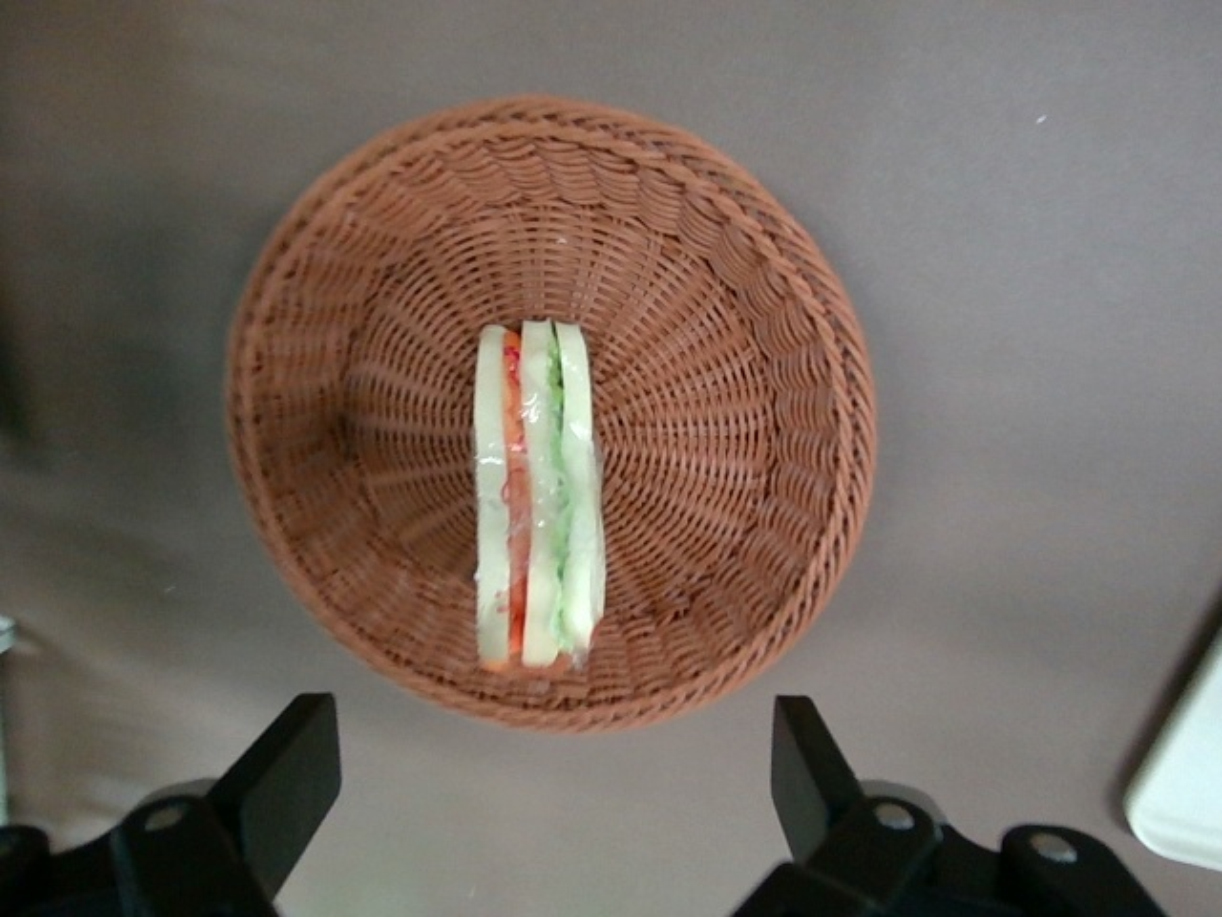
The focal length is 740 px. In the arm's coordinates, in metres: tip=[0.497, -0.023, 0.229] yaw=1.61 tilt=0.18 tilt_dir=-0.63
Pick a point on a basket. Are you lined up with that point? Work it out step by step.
Basket: pixel (506, 211)
Going straight down, the gripper lands at: (636, 446)
Error right in the picture ≈ -0.059 m
Error up in the picture ≈ 0.109 m
Picture right, in the arm's axes = (cos(yaw), sin(yaw)) = (cos(1.61), sin(1.61)) = (-0.039, 0.999)
Picture up, in the arm's axes = (-sin(yaw), cos(yaw)) = (-0.999, -0.039)
Move = error right × picture right + error up × picture up = -0.059 × (-0.039, 0.999) + 0.109 × (-0.999, -0.039) = (-0.107, -0.063) m
New position = tip + move = (0.497, -0.023) + (-0.107, -0.063) = (0.390, -0.086) m
Distance to move = √((-0.107)² + (-0.063)²) = 0.124 m
Lined up (within 0.02 m)? 0.124 ≥ 0.02, so no
